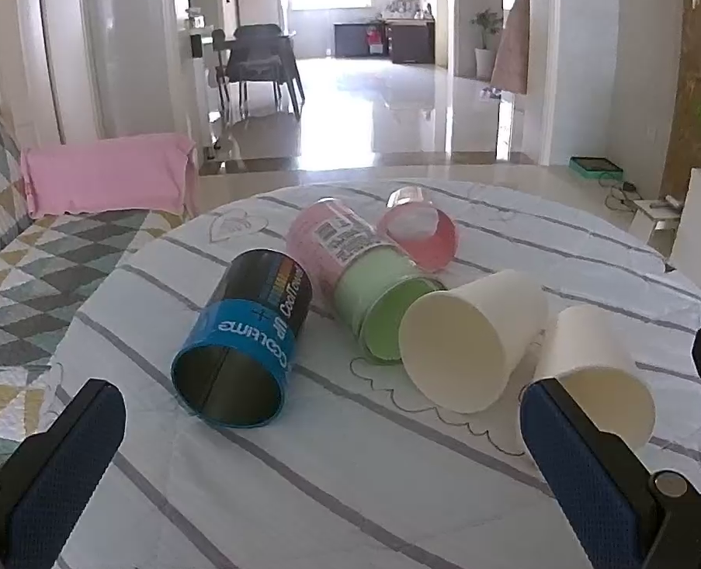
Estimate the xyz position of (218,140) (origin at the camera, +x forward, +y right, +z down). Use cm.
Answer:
(328.7, -96.3, -104.5)

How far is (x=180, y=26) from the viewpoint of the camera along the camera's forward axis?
7.705ft

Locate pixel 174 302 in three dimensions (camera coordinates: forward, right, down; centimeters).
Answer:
(37.2, -14.3, 1.6)

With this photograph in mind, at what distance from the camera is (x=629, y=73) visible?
2.337 m

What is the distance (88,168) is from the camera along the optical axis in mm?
1346

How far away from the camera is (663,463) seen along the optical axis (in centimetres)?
22.4

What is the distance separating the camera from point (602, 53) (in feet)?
7.911

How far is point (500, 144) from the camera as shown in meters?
3.325

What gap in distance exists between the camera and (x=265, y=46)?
361.0 cm

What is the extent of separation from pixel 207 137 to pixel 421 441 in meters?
3.143

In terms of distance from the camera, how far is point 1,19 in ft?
5.597

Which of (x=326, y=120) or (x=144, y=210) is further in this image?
(x=326, y=120)

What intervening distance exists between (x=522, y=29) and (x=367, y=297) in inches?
123.82

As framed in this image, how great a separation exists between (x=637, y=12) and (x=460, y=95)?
2.240 metres

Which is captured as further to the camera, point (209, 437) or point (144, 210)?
point (144, 210)

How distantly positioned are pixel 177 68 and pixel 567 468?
282.0cm

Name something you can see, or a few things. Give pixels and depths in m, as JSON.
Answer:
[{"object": "striped tablecloth", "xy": [330, 550], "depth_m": 0.201}]

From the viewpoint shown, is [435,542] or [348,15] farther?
[348,15]
